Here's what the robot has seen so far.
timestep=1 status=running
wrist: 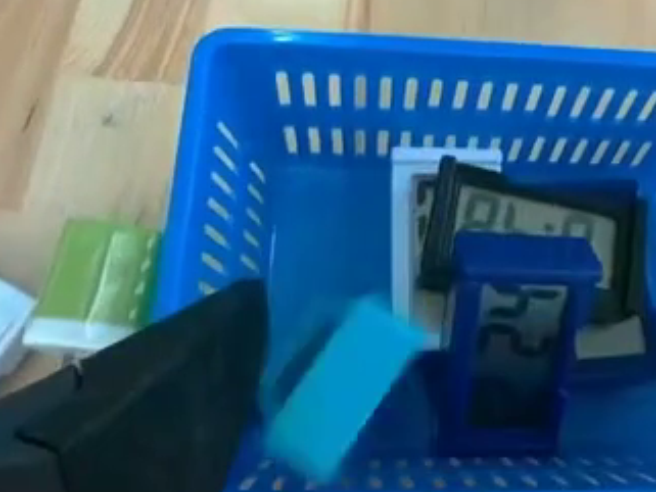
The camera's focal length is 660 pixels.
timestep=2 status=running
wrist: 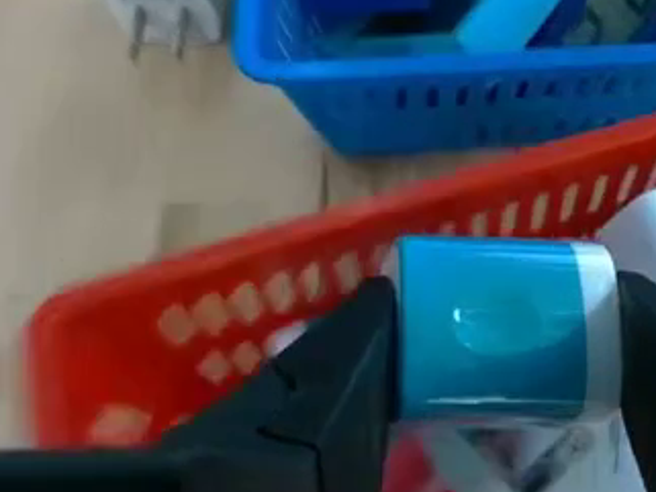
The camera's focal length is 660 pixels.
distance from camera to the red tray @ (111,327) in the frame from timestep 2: 13 cm
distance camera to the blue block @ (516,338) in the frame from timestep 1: 16 cm
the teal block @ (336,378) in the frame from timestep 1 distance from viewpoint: 15 cm
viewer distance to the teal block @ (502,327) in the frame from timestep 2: 10 cm
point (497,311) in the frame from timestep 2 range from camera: 10 cm
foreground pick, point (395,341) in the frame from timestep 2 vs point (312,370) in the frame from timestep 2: point (312,370) in the frame from timestep 2
